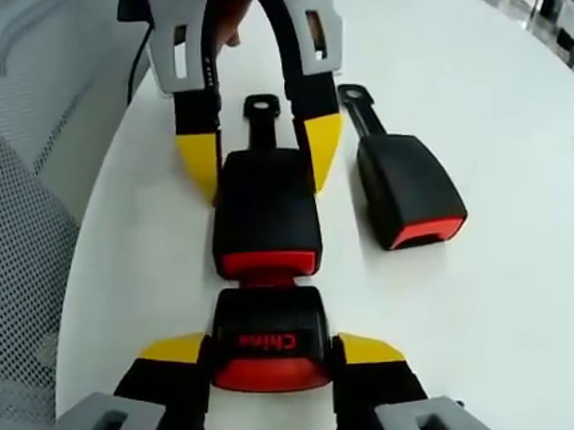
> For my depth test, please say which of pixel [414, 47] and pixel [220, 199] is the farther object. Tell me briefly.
pixel [414, 47]
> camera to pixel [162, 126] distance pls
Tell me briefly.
Around 20.8 cm.
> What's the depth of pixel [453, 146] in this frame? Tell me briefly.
21.1 cm, roughly.
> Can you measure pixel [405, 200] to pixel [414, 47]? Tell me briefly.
Close to 30.0 cm.
